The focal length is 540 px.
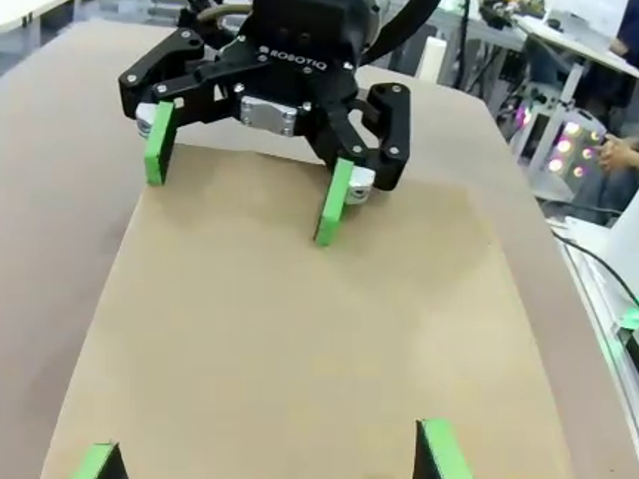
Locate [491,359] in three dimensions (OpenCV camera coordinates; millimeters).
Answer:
(70, 47, 204)

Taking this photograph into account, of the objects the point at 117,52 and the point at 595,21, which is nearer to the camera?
the point at 117,52

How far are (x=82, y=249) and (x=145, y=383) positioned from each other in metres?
0.198

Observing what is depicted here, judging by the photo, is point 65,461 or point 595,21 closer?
point 65,461

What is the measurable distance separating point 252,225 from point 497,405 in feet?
0.432

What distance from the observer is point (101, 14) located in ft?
9.520

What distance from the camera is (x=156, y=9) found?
3100mm

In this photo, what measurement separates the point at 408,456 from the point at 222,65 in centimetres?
22.6

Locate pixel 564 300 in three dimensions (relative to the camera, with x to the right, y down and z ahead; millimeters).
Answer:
(204, 47, 412)

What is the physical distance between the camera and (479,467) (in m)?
0.163

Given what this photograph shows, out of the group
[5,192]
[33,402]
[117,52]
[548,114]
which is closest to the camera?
[33,402]

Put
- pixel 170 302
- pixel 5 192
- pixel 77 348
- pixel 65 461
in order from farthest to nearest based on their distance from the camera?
pixel 5 192 > pixel 77 348 > pixel 170 302 > pixel 65 461

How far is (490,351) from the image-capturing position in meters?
0.208

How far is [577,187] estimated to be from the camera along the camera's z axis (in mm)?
2455

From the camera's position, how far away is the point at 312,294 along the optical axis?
0.692 feet

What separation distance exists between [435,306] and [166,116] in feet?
0.542

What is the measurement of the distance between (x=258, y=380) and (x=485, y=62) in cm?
228.1

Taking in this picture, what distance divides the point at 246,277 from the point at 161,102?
0.395 ft

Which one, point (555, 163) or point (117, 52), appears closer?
point (117, 52)

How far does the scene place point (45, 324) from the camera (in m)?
0.274

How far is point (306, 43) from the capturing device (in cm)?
29.2

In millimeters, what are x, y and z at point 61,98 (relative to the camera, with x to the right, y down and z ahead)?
(-254, -147, 482)

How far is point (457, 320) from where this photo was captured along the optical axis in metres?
0.219
